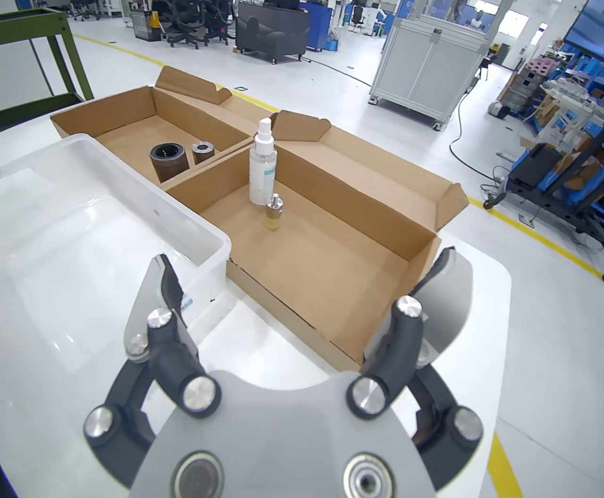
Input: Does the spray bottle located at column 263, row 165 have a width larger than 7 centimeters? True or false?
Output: False.
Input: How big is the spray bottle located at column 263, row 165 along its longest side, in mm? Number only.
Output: 138
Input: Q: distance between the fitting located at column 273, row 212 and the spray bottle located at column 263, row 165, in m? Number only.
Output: 0.069
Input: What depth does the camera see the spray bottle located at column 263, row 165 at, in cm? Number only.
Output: 32.3
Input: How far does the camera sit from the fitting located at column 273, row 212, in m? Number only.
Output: 0.338
